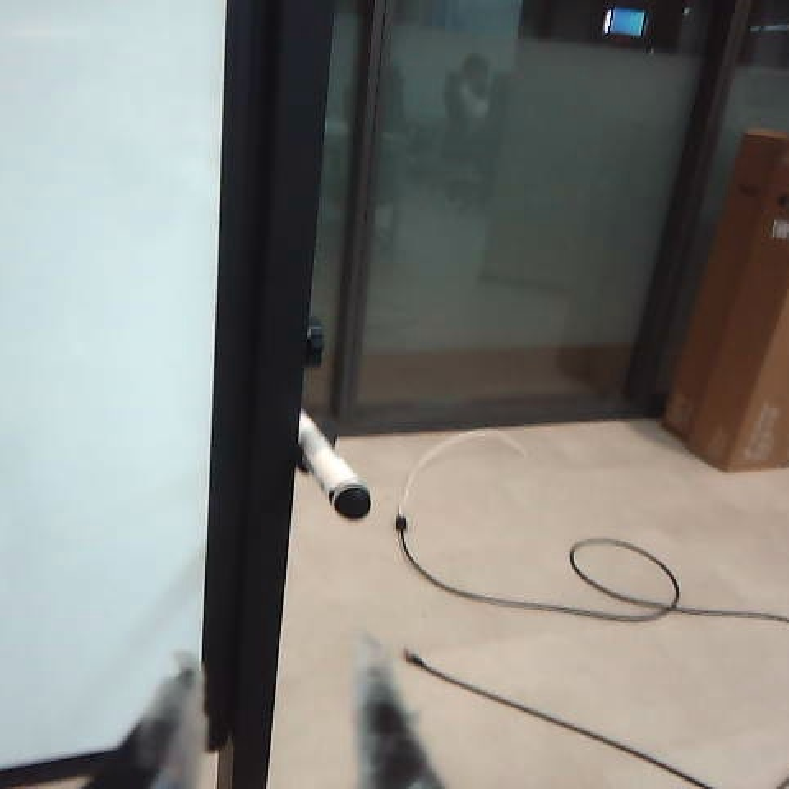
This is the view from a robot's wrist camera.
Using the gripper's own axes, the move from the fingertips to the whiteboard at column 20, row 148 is eleven centimetres left, two centimetres up and twenty centimetres forward.
